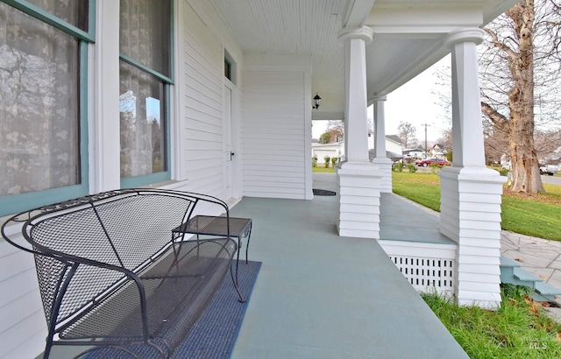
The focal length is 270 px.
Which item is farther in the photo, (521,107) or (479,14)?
(521,107)

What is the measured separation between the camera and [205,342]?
1.48 m

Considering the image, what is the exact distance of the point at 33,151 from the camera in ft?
4.42

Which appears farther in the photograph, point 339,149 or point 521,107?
point 339,149

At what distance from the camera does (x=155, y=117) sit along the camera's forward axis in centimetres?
251

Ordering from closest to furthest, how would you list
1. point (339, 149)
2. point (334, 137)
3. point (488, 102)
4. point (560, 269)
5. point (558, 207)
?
point (560, 269) → point (558, 207) → point (488, 102) → point (339, 149) → point (334, 137)

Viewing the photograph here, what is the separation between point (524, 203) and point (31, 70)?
1141 centimetres

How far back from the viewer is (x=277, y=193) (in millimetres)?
5926

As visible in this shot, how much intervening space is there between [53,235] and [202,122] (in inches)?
101

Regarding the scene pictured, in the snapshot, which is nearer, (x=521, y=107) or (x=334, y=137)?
(x=521, y=107)

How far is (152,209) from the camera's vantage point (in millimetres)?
2004

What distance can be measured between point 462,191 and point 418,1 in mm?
2247

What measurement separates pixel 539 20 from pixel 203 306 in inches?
452

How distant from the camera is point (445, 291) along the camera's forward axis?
3152 mm

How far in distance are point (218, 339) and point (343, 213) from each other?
2.20 meters

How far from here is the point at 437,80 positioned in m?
10.1

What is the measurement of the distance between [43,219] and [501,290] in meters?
4.40

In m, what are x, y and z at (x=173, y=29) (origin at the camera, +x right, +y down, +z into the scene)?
(-1.07, -1.50, 2.72)

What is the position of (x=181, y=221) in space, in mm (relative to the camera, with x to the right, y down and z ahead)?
(-791, 341, 2178)

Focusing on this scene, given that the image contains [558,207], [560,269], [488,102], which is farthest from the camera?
[488,102]

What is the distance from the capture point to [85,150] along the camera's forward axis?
1.65 meters

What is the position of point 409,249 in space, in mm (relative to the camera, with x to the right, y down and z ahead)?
(1513, 826, 3178)

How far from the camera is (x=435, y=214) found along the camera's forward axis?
5457 mm
